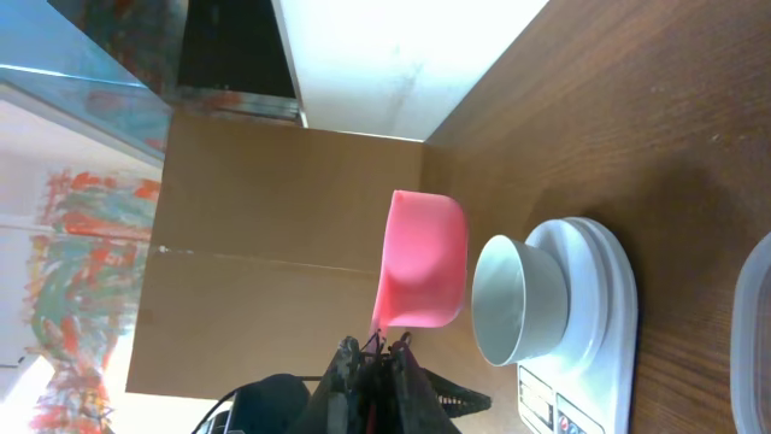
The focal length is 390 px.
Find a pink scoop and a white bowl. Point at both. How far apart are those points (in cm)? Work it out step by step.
Pink scoop: at (422, 287), depth ≈ 11.0 cm
White bowl: at (534, 300), depth ≈ 31.2 cm
Offset in the image plane ≈ 12.0 cm
Depth offset = 31.2 - 11.0 = 20.2 cm
Straight-line distance = √(offset in the image plane² + depth offset²) = √(12.0² + 20.2²) = 23.5 cm
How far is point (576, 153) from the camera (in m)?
0.410
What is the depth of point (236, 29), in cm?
120.8
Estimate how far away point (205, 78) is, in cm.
119.2
